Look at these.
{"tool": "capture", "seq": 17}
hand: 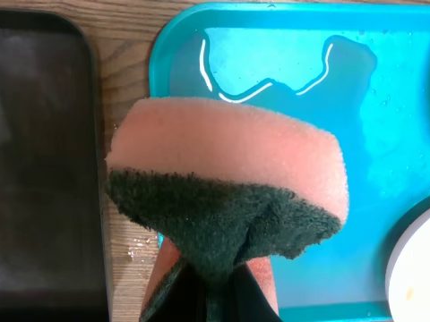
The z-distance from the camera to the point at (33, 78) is eight inches.
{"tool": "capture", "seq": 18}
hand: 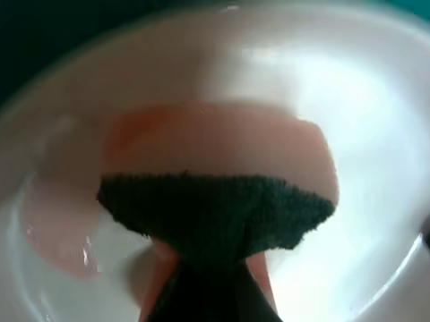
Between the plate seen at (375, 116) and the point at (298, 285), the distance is three inches.
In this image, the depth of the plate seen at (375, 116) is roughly four inches.
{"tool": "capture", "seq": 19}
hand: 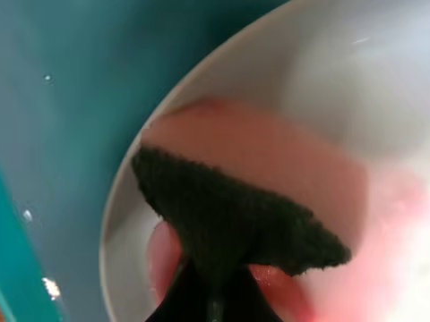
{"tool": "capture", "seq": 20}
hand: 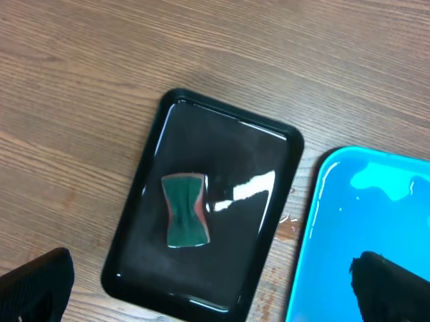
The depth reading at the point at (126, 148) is sixteen inches.
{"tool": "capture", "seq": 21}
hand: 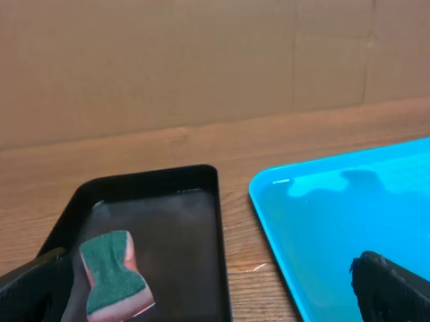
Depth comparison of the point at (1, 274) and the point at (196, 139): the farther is the point at (196, 139).
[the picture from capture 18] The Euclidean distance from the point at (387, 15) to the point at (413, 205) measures three inches.
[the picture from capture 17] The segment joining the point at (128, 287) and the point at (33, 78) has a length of eight inches.
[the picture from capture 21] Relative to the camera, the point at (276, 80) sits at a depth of twenty-three inches.
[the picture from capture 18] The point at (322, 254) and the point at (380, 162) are two inches apart.
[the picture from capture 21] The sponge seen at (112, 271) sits eleven inches from the camera.
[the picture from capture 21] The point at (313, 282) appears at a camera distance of ten inches.
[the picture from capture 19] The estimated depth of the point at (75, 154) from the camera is four inches.
